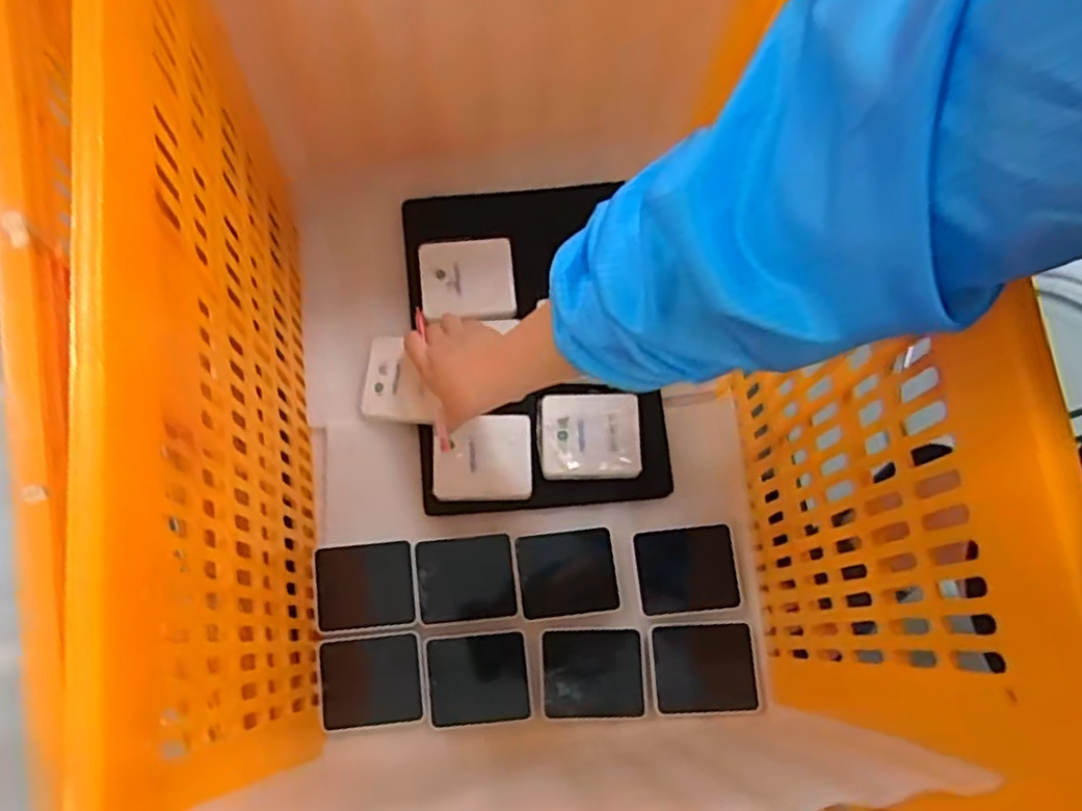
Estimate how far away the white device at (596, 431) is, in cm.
69.7
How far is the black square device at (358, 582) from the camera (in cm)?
68.0
